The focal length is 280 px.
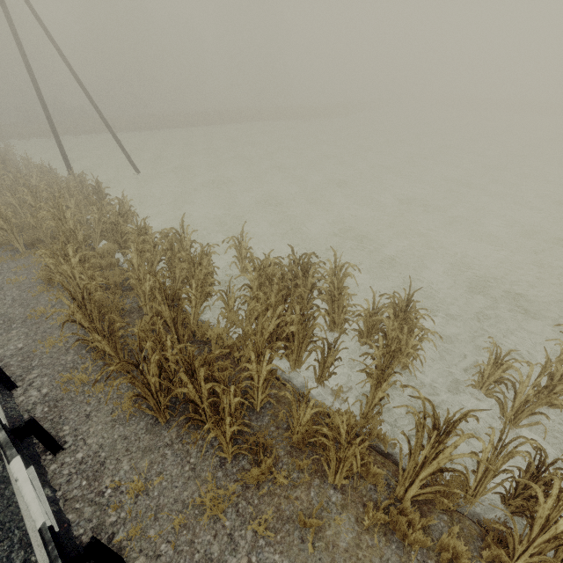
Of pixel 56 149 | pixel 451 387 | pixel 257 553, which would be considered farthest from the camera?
pixel 56 149

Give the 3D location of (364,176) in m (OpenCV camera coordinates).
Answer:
(5.77, -7.30, 19.55)

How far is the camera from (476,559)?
3.38m

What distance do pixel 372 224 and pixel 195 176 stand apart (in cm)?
1357

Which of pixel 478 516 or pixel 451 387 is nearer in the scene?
pixel 478 516

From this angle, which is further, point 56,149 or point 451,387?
point 56,149

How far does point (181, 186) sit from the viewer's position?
1805 centimetres

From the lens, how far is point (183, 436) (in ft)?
15.0

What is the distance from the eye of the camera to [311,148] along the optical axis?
2764cm

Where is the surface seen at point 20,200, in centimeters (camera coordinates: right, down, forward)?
(-1074, -335, 1159)

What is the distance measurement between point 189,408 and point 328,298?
3512mm

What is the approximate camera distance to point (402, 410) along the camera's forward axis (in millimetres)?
5398

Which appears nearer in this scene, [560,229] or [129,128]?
[560,229]

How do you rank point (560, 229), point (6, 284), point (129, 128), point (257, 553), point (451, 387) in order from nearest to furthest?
point (257, 553), point (451, 387), point (6, 284), point (560, 229), point (129, 128)

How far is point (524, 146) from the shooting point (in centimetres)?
2594

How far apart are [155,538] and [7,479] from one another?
7.78 ft

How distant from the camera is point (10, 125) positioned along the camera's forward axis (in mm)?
33000

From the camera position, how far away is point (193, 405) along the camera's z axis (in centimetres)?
465

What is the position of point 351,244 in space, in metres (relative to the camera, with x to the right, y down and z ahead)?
(2.79, -1.49, 11.22)

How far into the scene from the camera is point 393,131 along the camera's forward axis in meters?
35.0

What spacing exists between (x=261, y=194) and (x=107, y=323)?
12508 mm
